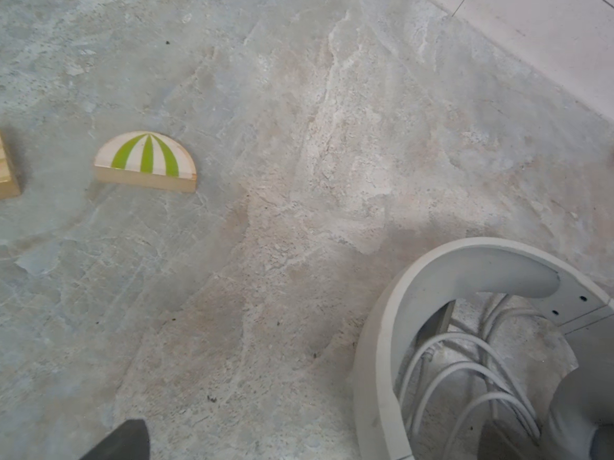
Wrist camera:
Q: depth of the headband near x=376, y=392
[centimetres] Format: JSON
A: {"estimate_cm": 14.9}
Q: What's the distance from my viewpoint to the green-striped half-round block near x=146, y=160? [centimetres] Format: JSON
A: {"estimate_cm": 19.0}
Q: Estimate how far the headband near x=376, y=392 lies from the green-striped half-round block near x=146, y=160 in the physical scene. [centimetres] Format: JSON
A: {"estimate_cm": 15.9}
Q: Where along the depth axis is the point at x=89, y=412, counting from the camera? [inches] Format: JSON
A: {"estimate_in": 6.1}
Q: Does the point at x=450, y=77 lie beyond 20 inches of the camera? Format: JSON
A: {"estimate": false}
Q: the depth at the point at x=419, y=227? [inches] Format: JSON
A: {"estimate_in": 10.2}
